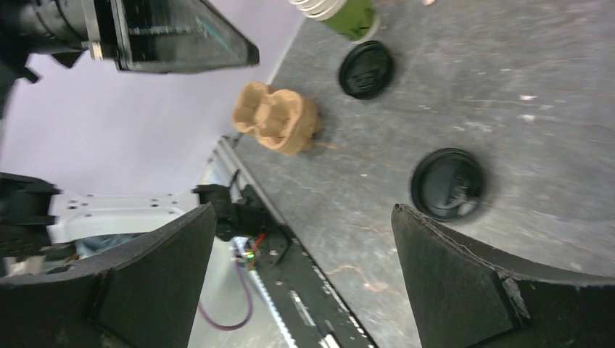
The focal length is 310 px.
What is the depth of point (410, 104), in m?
0.46
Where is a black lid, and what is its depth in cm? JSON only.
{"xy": [365, 69], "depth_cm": 49.9}
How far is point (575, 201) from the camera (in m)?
0.30
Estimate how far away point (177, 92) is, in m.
0.72
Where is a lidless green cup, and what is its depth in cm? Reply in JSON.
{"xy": [349, 16], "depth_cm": 49.1}
